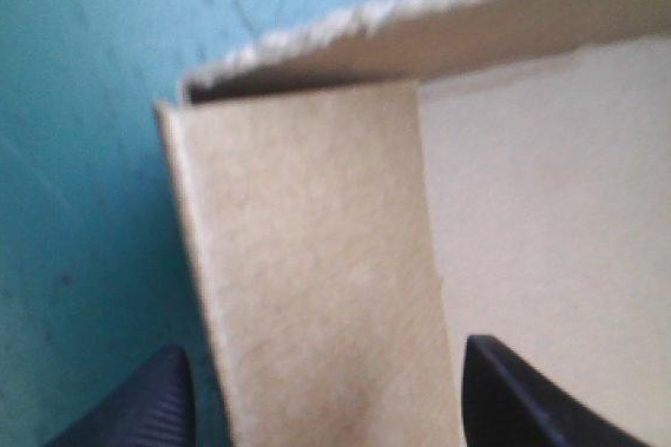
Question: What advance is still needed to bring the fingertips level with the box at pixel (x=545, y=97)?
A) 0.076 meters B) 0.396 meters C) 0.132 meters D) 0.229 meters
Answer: C

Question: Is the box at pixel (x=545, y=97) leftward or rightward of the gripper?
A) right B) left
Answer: A

